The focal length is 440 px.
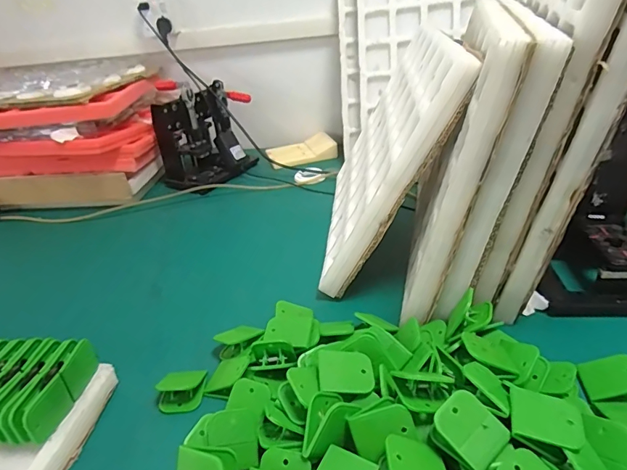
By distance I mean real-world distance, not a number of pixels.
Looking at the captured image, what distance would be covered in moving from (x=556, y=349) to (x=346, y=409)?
0.924 ft

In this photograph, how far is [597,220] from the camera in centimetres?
62.9

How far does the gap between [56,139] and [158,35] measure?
14.93 inches

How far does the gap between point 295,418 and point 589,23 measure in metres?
0.443

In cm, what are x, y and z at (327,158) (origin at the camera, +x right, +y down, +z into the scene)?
(3.6, -19.2, 111.2)

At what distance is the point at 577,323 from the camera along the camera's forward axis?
0.545 m

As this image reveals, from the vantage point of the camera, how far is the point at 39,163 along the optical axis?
93.2 cm

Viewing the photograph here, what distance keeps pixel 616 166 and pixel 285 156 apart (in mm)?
734

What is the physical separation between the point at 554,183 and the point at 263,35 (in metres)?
0.909

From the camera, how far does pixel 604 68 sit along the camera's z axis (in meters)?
0.392

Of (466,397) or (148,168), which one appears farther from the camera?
(148,168)

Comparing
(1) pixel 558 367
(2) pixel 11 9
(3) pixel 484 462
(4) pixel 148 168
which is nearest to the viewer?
(3) pixel 484 462

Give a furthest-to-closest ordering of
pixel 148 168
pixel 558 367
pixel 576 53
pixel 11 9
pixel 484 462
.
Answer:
pixel 11 9 → pixel 148 168 → pixel 558 367 → pixel 576 53 → pixel 484 462

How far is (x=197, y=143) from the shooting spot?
101.0 cm

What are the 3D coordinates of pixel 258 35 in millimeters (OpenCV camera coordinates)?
(-141, -516, 1141)

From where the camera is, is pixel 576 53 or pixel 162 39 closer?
pixel 576 53

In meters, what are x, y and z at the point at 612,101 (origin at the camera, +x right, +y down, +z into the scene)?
(0.270, -0.120, 0.399)

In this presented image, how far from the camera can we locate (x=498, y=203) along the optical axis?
1.496ft

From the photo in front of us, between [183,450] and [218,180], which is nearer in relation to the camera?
[183,450]

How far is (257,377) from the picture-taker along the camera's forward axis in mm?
487

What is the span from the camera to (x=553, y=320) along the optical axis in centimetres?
55.7

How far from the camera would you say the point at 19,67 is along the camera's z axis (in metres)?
1.147

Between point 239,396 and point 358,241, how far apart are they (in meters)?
0.242
